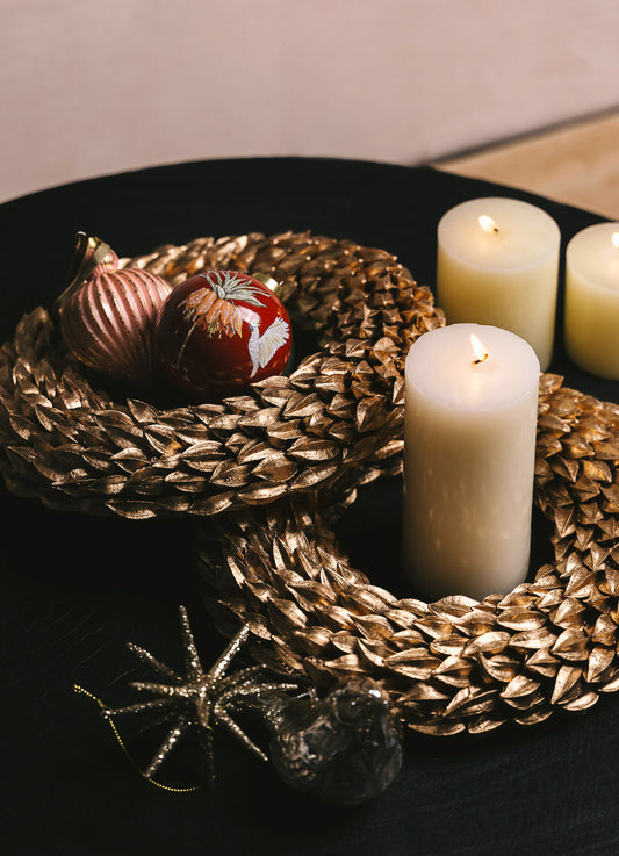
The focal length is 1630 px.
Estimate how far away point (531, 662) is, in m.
0.867
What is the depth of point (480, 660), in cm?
86.4
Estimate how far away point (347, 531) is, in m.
0.990
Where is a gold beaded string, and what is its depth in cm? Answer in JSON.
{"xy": [127, 752], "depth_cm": 86.6}
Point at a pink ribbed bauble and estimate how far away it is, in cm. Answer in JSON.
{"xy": [115, 321], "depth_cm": 100.0}
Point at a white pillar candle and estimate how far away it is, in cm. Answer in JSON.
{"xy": [468, 459], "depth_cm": 90.3}
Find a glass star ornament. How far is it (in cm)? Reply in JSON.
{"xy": [199, 697], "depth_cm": 86.3}
